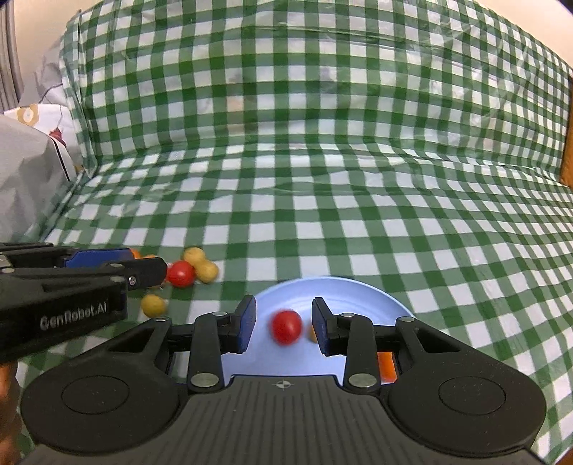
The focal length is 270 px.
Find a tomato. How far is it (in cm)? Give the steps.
Position in the image: (285, 326)
Endpoints: (285, 309), (285, 346)
Span in the image = 346 - 309 = 37 px
Real span ≈ 3.4 cm
Depth = focal length · real span / span in the image = 270 · 3.4 / 37 = 24.8 cm
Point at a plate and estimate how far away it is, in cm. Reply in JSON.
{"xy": [358, 292], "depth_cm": 26.2}
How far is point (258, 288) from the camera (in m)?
0.291
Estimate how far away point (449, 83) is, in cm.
43.5
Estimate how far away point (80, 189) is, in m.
0.430
